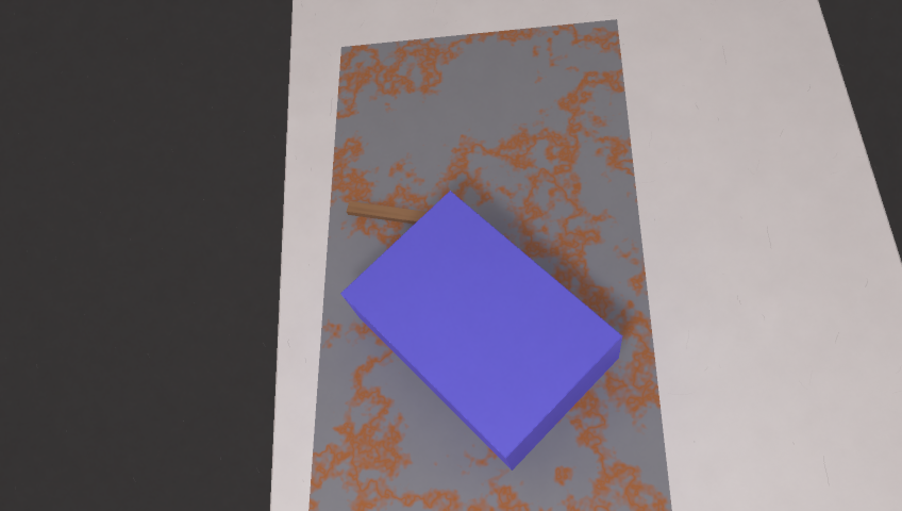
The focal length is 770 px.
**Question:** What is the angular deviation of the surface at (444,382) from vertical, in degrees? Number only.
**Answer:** 90

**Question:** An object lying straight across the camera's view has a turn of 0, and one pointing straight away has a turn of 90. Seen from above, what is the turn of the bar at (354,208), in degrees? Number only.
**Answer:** 13

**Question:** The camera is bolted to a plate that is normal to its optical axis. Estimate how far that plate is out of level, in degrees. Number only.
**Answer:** 25

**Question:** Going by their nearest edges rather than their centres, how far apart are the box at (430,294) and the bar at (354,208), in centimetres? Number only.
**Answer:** 0.5

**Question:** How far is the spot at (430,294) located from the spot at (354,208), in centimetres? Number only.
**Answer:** 15.6

